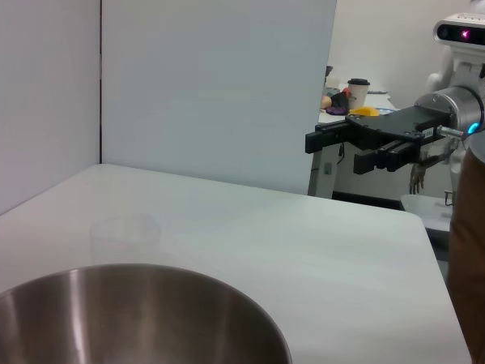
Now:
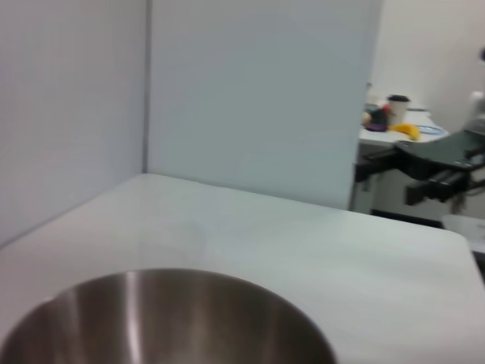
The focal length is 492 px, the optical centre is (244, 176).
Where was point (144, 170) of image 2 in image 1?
[100, 161]
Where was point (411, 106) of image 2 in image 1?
[372, 89]
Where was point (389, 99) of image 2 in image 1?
[349, 82]
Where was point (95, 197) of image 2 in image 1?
[45, 191]
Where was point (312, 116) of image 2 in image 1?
[269, 101]
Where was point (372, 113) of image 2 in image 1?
[332, 96]
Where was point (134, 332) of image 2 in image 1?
[80, 332]
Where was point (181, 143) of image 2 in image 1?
[136, 132]
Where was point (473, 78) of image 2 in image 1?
[429, 60]
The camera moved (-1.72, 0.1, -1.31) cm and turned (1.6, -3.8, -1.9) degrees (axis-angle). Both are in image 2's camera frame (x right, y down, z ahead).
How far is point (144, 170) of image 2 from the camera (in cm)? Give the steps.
Same point in image 1: (100, 161)
Lens distortion: small
Corrected for the turn = (100, 161) rotated by (-1.6, 3.8, 1.9) degrees = (135, 171)
Disparity in x = 135 - 144 = -9 px, too small to triangulate
Depth by eye ~ 97.5 cm
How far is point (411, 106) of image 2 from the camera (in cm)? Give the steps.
Same point in image 1: (372, 89)
Lens distortion: small
Corrected for the turn = (372, 89) rotated by (-1.6, 3.8, 1.9) degrees = (409, 106)
Disparity in x = 409 - 411 = -2 px, too small to triangulate
Depth by eye ~ 246.0 cm
